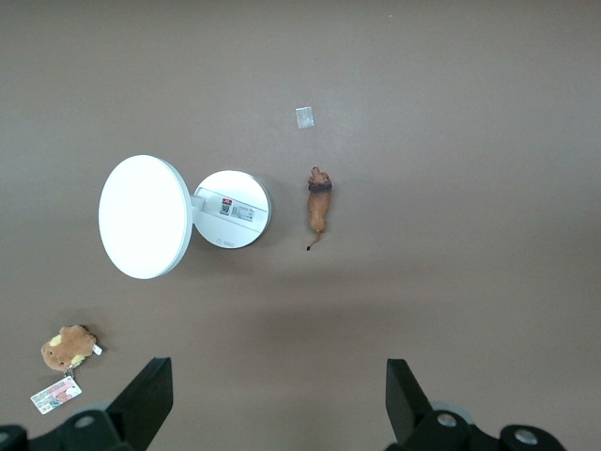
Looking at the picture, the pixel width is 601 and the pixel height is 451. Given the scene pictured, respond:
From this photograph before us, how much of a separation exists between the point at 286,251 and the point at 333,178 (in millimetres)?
137

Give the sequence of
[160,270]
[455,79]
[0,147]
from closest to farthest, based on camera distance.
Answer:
[160,270] < [455,79] < [0,147]

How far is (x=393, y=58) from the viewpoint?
544mm

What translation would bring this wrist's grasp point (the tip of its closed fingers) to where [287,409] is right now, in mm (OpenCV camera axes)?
(-16, 243, 451)

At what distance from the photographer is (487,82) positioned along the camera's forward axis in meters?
0.542

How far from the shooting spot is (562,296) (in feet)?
1.883

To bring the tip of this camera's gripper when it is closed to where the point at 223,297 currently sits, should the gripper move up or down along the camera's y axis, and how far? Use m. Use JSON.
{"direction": "down", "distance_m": 0.049}

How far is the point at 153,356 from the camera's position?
0.615 meters

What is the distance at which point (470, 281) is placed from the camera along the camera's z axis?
577 mm

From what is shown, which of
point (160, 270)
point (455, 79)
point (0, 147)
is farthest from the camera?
point (0, 147)

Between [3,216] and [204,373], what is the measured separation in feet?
1.388

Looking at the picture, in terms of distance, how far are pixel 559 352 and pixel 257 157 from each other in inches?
22.75

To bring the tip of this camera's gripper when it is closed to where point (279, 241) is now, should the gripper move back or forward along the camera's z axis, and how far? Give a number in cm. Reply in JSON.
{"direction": "forward", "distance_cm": 41.9}

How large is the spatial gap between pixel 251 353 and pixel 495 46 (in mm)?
611

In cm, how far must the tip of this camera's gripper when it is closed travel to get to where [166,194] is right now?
22.1

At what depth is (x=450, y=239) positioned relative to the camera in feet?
1.874

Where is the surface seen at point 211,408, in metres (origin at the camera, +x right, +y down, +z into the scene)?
(-0.157, 0.307, 0.621)

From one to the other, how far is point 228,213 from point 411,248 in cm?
29.1

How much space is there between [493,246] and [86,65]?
698mm

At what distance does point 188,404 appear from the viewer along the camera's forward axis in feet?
2.041

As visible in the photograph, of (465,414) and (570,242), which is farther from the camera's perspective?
(465,414)

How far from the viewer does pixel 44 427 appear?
0.639 metres

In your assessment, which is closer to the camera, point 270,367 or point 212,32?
point 212,32

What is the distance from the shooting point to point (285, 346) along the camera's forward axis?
602mm

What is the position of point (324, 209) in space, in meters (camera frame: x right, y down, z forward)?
(0.031, -0.030, 0.531)

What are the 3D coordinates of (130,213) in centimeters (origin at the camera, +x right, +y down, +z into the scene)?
(-16.4, -1.5, 34.6)

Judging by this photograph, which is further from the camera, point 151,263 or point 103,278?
point 103,278
